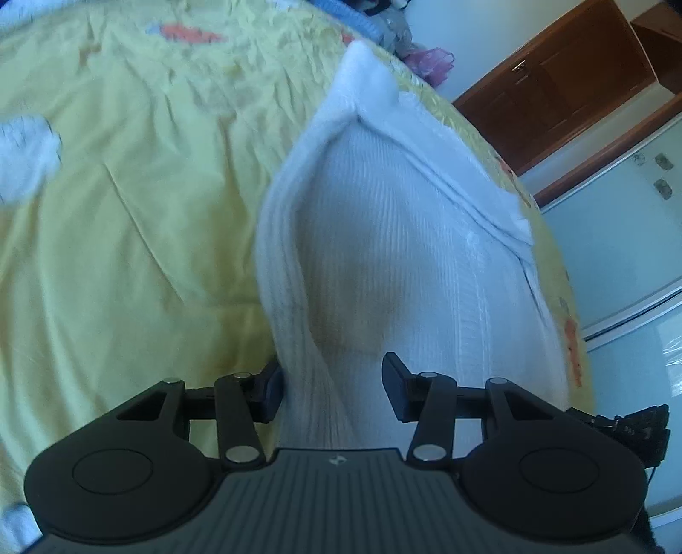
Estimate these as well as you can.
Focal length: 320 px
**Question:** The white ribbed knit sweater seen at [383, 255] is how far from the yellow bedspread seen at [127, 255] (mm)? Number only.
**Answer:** 173

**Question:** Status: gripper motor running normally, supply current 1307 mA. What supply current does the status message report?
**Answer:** The status message reports a supply current of 1307 mA.

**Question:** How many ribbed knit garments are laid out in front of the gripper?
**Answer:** One garment.

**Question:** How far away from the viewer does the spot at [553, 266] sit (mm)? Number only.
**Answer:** 647

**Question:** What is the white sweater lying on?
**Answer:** The white sweater is lying on a yellow patterned bedspread.

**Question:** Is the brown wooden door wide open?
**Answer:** No, the brown wooden door looks shut.

